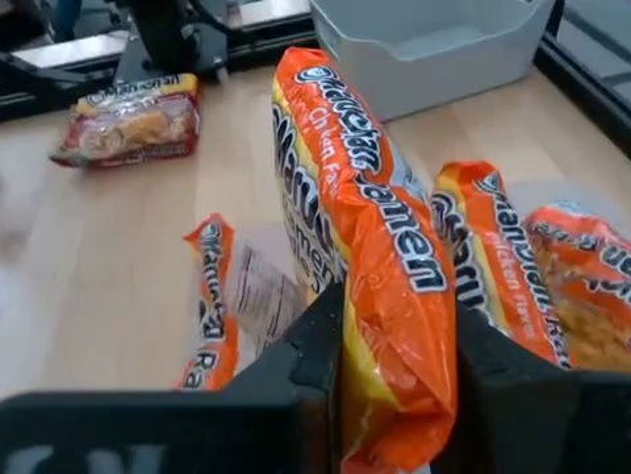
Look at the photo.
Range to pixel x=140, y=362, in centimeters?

26.9 cm

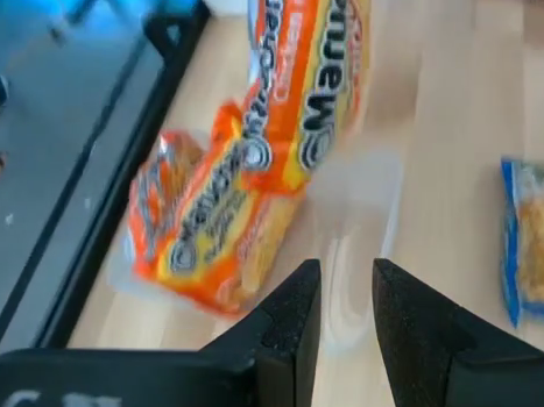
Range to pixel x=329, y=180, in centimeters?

34.8 cm

